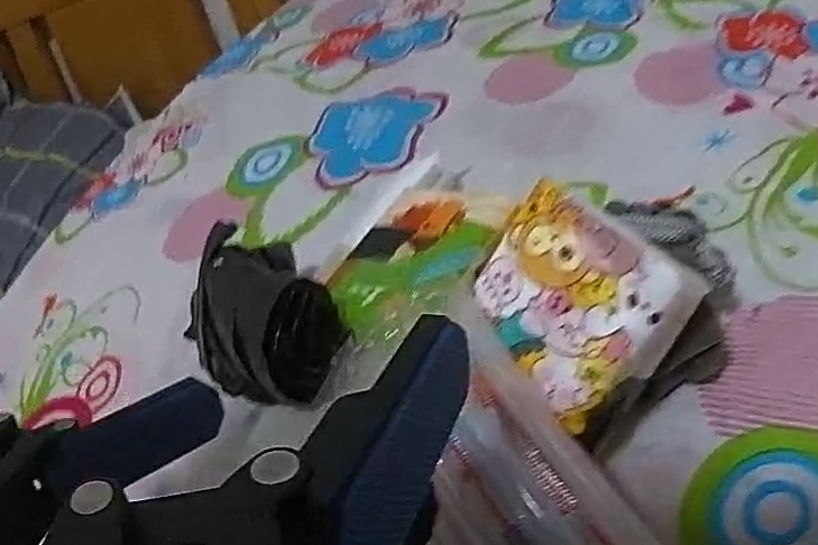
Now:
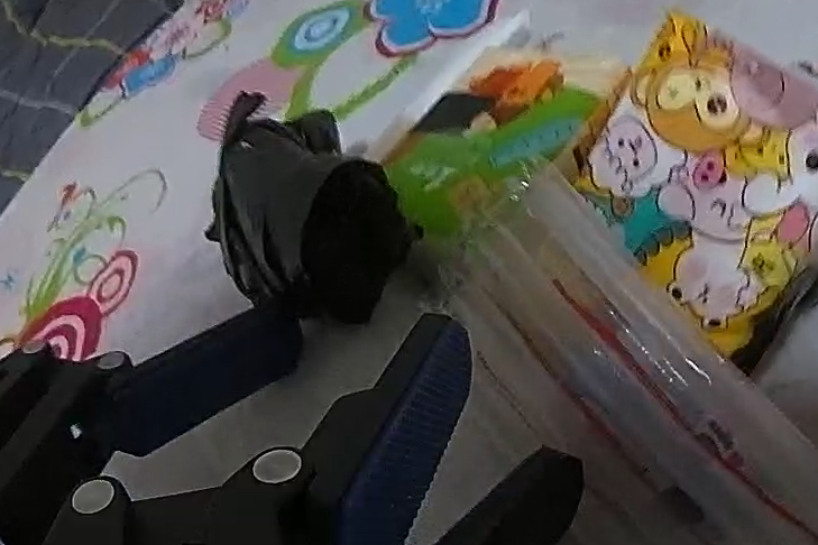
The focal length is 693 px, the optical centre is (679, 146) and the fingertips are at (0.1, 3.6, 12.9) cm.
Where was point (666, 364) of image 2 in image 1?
[531, 440]
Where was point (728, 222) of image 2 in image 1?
[570, 341]
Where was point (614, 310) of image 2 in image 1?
[495, 392]
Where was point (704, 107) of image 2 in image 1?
[557, 254]
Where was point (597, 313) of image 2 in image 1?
[483, 394]
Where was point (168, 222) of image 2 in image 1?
[146, 332]
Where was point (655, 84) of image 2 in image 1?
[525, 233]
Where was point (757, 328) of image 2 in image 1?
[590, 420]
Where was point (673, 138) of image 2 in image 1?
[534, 275]
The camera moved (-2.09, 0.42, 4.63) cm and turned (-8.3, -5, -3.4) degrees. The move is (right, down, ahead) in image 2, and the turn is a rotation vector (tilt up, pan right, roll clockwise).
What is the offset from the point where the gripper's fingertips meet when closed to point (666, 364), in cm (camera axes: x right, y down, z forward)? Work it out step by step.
Same point in image 1: (531, 440)
Lens distortion: too large to triangulate
Depth ≈ 10.6 cm
Right of the camera ≈ -0.2 cm
Down from the camera ≈ 3.5 cm
Offset = (right, down, depth) - fingertips = (-0.2, 3.5, 10.6) - (0.1, 3.6, 12.9) = (-0.3, -0.1, -2.3) cm
Between the fingers? yes
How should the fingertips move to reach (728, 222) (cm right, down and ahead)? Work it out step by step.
Same point in image 1: (570, 341)
Lens distortion: small
Without the rotation = (570, 341) rotated by (8.3, 5, 3.4) degrees = (626, 230)
Parallax in x = 626 - 728 = -102 px
Pixels from centre = 626 - 679 = -53 px
Depth = (focal length · move right - pixels from centre · move ahead) / parallax = (693 · (-2.09) - (-53) · 4.63) / (-102) = (-1448.37 - (-245.39)) / (-102) = -1202.98 / (-102) = 11.8 cm
Right of the camera = (x - centre x) · depth / focal length = (728 - 679) · 11.8 / 693 = 0.8 cm
Down from the camera = (y - centre y) · depth / focal length = (222 - 146) · 11.8 / 693 = 1.3 cm
Offset = (right, down, depth) - fingertips = (0.8, 1.3, 11.8) - (0.1, 3.6, 12.9) = (0.7, -2.3, -1.1) cm
Between the fingers? no
